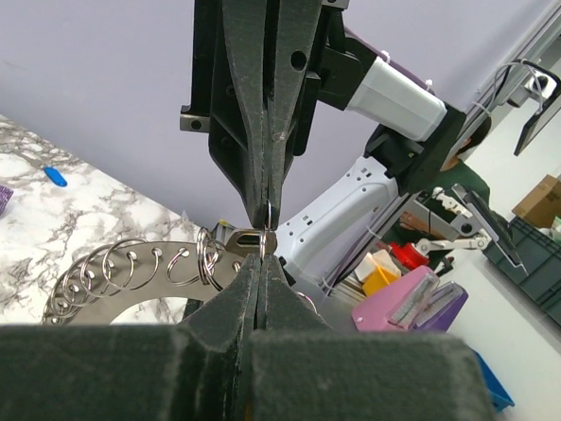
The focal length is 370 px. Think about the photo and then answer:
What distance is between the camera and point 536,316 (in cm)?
213.8

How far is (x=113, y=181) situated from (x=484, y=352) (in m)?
2.43

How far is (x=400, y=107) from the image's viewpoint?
41.1 cm

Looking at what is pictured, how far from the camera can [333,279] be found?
2.870ft

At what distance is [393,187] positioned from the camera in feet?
1.65

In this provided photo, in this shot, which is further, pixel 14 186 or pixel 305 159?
pixel 305 159

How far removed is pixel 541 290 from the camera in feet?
7.01

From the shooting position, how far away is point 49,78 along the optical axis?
684 mm

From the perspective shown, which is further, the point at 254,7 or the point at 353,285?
the point at 353,285

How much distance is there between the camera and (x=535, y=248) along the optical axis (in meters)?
2.30

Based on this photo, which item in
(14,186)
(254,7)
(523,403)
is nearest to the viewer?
(254,7)

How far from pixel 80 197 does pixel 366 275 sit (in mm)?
757

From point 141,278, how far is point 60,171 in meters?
0.58

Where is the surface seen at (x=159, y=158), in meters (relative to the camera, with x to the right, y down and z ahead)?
(-0.249, -0.107, 0.762)

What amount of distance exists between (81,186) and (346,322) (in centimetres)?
59.7

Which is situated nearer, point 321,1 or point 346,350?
point 346,350

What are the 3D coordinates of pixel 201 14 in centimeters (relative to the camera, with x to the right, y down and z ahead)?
(-4.0, -9.8, 18.7)

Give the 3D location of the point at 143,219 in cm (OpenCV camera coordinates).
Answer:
(-24.9, 1.6, 66.9)

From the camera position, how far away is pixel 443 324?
839 millimetres

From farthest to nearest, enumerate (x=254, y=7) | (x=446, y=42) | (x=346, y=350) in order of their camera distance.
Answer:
(x=446, y=42) > (x=254, y=7) > (x=346, y=350)

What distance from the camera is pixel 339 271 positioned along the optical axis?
0.87 metres

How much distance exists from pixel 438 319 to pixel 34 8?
999mm

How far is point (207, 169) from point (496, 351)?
2262mm
